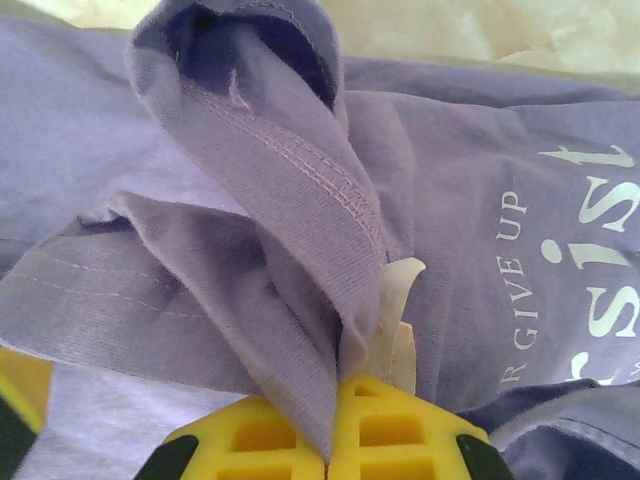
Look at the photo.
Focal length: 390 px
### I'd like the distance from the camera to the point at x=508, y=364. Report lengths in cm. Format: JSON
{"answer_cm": 19.8}

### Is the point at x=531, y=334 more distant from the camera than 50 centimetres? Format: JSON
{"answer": false}

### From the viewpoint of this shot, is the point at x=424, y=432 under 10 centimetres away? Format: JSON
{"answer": true}

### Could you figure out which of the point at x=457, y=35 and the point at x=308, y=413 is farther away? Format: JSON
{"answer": "point at x=457, y=35"}

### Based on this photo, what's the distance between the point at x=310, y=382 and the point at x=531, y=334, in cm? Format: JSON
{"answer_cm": 17.3}

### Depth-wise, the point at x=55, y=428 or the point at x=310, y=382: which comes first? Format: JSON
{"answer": "point at x=310, y=382"}

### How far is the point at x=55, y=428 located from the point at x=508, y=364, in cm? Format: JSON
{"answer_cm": 23.7}

